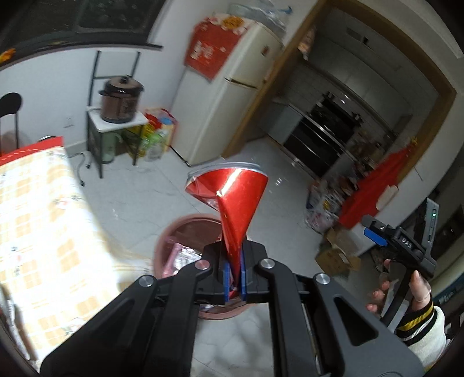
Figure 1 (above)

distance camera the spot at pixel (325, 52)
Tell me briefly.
I'd say 2.13 meters.
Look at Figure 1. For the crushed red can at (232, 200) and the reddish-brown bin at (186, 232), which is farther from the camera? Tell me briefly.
the reddish-brown bin
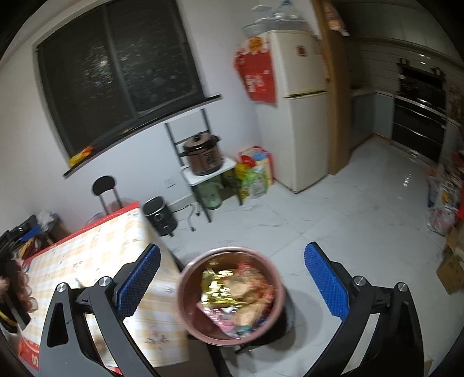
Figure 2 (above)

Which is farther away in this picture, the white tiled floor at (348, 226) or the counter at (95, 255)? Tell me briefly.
the white tiled floor
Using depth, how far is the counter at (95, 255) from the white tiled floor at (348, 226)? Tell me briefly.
The distance is about 1.54 meters.
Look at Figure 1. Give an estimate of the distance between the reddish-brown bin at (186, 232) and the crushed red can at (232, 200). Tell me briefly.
Looks like 0.38 meters.
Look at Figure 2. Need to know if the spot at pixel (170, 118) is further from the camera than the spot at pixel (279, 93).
Yep
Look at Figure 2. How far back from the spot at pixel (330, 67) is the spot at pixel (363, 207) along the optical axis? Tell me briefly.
It's 0.22 meters deeper.
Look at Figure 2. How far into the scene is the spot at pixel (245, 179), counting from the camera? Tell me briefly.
About 1.54 meters.
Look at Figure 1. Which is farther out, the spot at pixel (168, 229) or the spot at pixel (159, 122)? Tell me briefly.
the spot at pixel (159, 122)
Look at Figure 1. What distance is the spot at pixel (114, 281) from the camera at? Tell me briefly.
0.19 meters.
